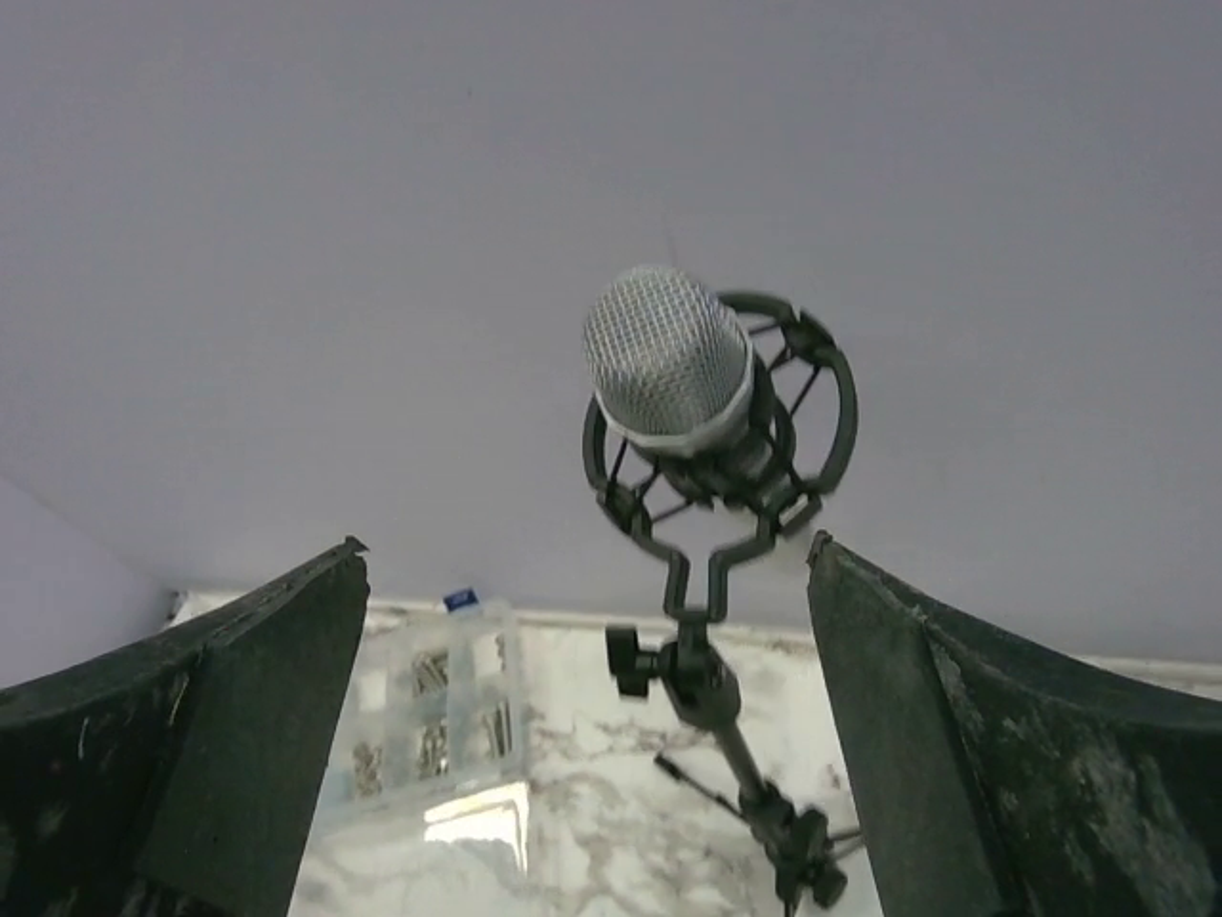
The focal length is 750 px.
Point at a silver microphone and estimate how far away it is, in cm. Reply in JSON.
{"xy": [669, 352], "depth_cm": 19.8}
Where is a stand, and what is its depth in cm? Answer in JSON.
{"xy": [694, 673], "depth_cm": 23.0}
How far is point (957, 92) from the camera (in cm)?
24.2
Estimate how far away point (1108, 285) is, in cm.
28.1
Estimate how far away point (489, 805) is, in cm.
52.6
